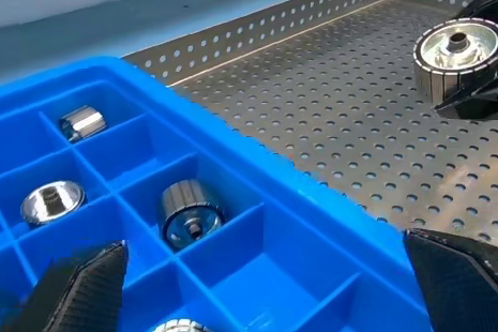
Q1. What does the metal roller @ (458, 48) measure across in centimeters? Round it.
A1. Roughly 4 cm.

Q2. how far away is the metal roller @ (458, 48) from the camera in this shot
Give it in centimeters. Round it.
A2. Roughly 17 cm.

